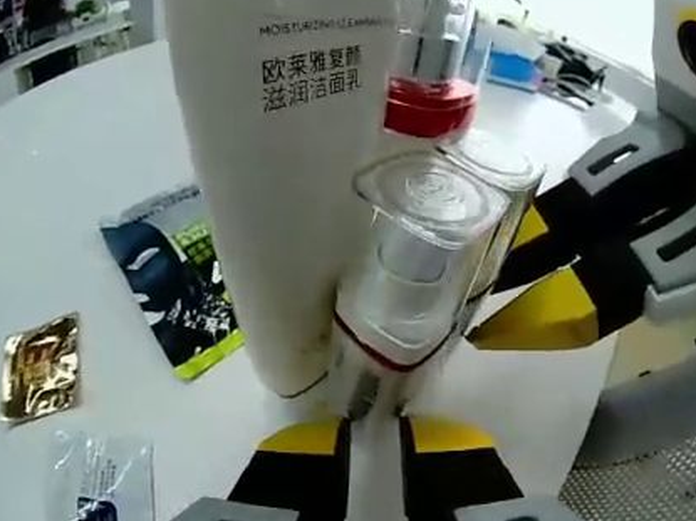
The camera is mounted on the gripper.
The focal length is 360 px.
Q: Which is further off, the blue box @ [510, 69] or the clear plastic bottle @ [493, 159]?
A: the blue box
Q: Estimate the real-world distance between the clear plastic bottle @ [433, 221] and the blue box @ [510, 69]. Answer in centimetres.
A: approx. 74.9 centimeters
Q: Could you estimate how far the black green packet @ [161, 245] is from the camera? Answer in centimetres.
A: approx. 20.5 centimeters
